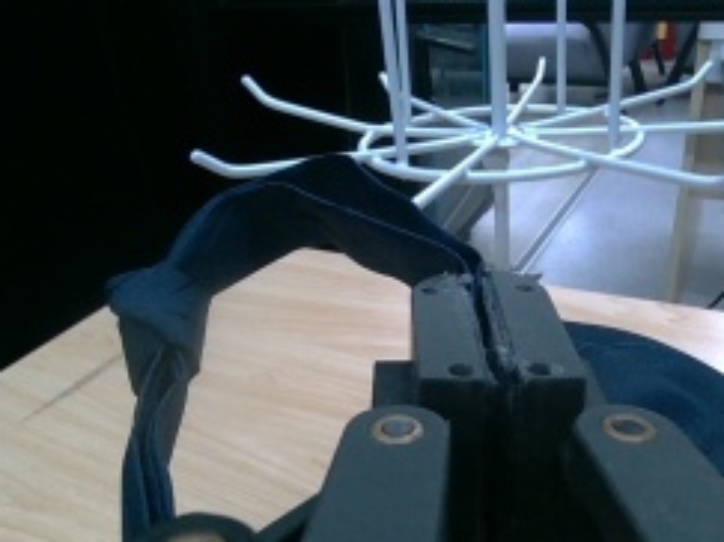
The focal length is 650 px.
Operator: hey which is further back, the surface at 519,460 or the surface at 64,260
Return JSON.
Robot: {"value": "surface at 64,260"}
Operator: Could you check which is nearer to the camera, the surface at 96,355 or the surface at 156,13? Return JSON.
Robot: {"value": "surface at 96,355"}
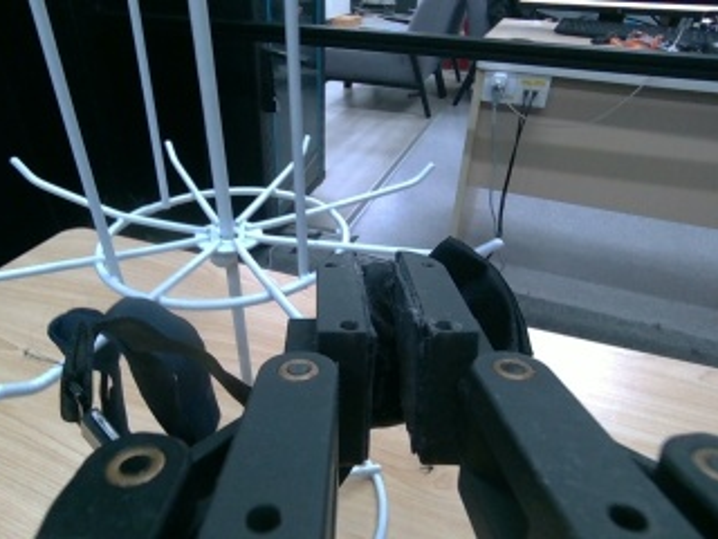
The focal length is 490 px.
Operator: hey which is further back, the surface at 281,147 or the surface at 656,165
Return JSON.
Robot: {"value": "surface at 281,147"}
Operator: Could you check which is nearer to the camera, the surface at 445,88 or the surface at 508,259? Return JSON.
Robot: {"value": "surface at 508,259"}
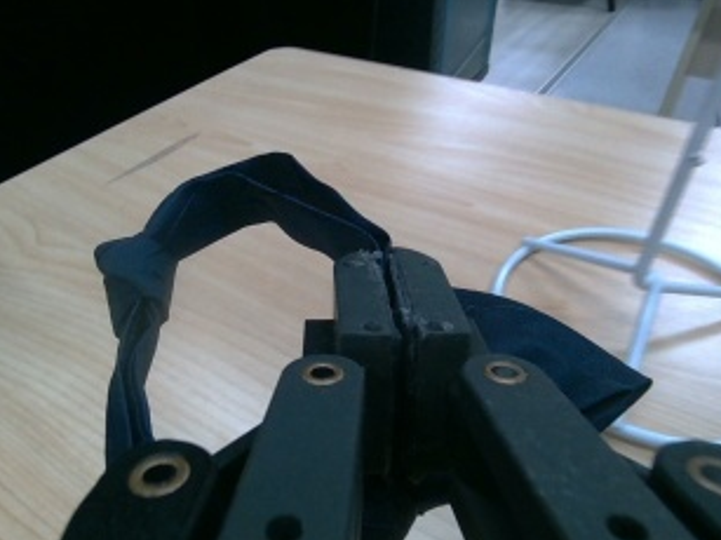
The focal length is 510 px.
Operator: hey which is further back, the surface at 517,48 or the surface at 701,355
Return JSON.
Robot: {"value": "surface at 517,48"}
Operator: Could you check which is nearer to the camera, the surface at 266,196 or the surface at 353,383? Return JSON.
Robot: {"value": "surface at 353,383"}
